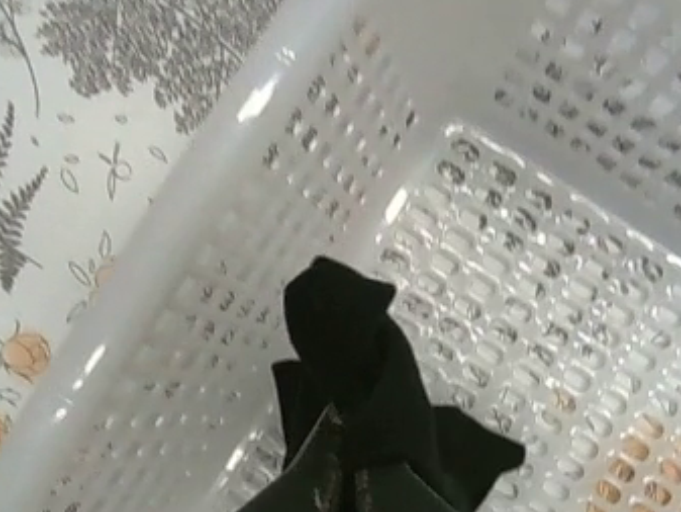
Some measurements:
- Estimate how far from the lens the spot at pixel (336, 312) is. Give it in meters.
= 0.121
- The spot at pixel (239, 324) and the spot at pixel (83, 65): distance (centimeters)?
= 12.9
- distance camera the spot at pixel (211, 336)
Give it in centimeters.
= 23.7
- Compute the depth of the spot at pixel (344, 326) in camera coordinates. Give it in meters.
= 0.119
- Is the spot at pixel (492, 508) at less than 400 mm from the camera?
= yes
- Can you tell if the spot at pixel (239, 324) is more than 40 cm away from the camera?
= no
